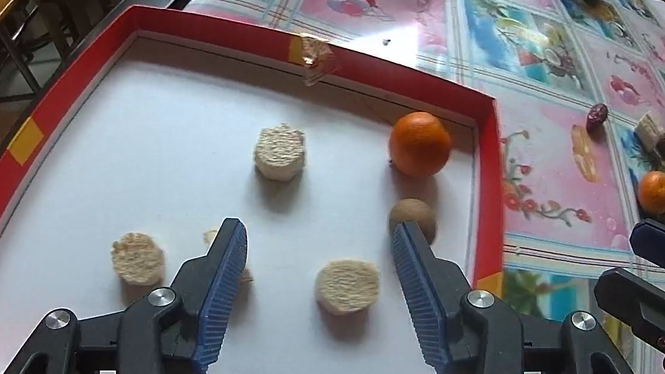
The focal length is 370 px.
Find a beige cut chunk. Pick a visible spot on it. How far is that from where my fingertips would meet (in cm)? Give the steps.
Where the fingertips would meet: pixel (318, 237), depth ≈ 13.1 cm
Beige cut chunk: pixel (281, 150), depth ≈ 17.9 cm
Ahead = object depth − fingertip depth = 17.9 − 13.1 = 4.8 cm
Right of the fingertips ≈ -1.8 cm
Down from the fingertips ≈ -3.1 cm
Straight-line distance = √(ahead² + right² + down²) = √(4.8² + (-1.8)² + (-3.1)²) = 6.0 cm
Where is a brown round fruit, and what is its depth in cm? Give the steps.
Pixel: (410, 209)
Opposite edges: (389, 213), (436, 224)
Size in the image = √((436 − 389)² + (224 − 213)²) = 48 px
Real size ≈ 2.3 cm
Distance from the camera = focal length × real size ÷ size in the image = 370 × 2.3 ÷ 48 = 17.7 cm
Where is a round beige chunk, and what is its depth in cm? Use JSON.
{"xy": [347, 283], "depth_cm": 14.8}
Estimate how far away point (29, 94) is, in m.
1.151
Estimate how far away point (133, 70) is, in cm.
22.7
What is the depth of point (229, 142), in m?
0.201
